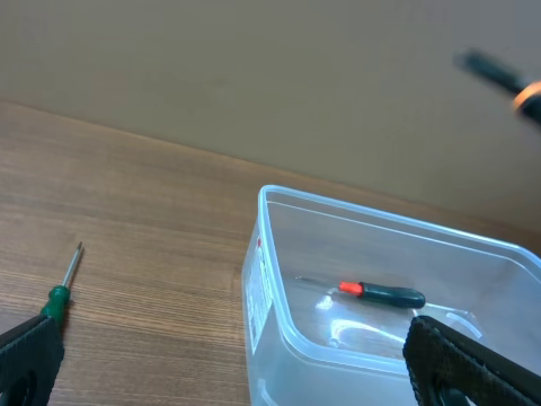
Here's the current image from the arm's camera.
- Pixel (269,379) and the small red-and-black screwdriver at (382,296): which of them is farther from the lens?
- the small red-and-black screwdriver at (382,296)
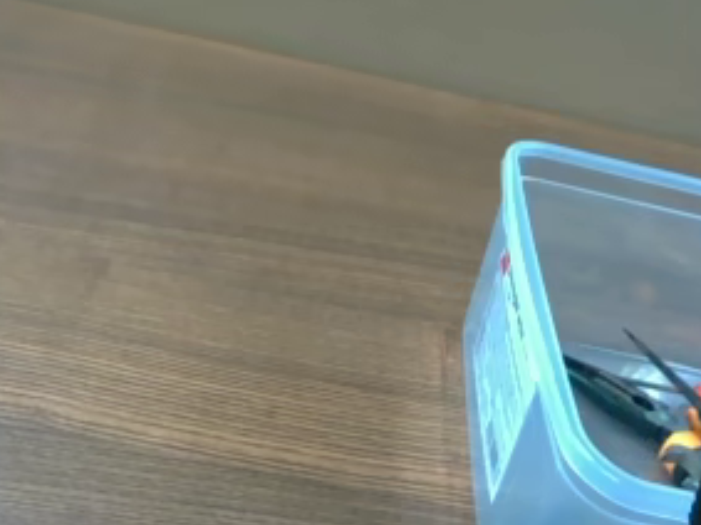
- The container at (521,367) and pixel (674,390): which of them is farther from the lens?
- pixel (674,390)
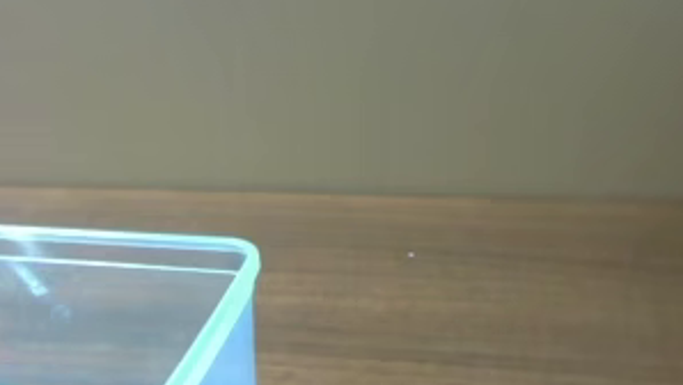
- Pixel (358,342) and pixel (166,342): which of them is farther from the lens?
- pixel (358,342)
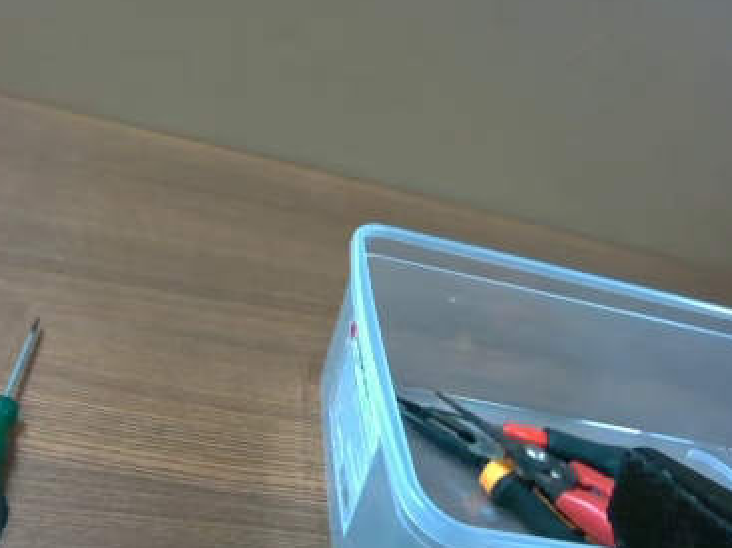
- The screwdriver at (0,401) and pixel (657,130): which of them is farther from the lens?
- pixel (657,130)
